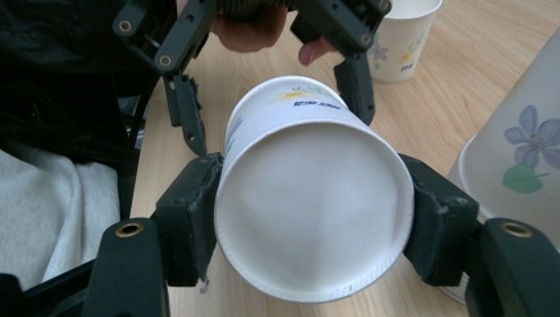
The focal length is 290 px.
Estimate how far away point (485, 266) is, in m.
0.064
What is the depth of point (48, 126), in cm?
32.3
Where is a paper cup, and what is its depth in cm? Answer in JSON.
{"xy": [311, 192], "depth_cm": 7.3}
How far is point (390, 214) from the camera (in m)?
0.075
